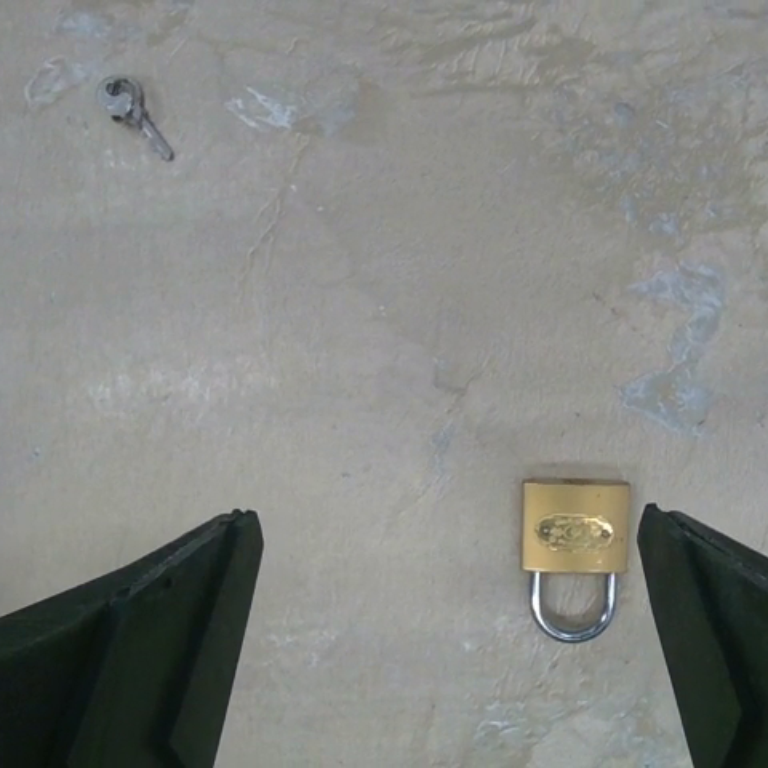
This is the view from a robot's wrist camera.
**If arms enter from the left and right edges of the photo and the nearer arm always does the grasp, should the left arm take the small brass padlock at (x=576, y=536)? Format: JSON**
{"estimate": "no"}

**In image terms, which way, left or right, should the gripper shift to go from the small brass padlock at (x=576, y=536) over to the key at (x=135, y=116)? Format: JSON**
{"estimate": "left"}

